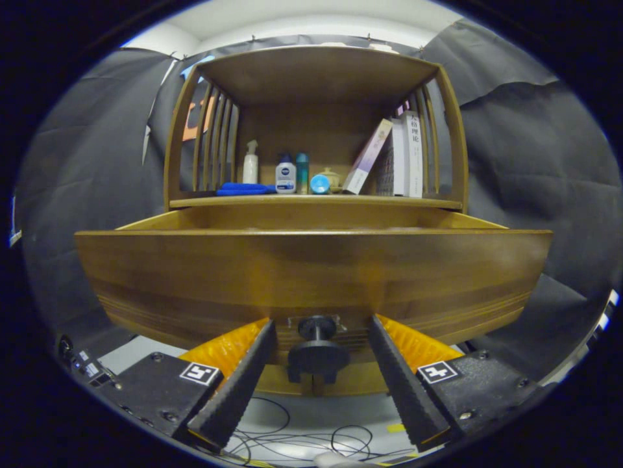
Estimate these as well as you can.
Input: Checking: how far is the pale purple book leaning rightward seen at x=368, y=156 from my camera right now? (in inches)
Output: 18.0
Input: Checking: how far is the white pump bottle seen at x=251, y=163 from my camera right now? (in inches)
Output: 23.5
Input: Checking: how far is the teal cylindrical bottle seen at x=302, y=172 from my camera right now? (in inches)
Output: 24.3
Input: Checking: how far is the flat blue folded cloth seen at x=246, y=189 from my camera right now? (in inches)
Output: 20.3
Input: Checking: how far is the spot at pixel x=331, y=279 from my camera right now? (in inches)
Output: 5.2
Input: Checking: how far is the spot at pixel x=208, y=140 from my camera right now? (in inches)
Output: 17.3
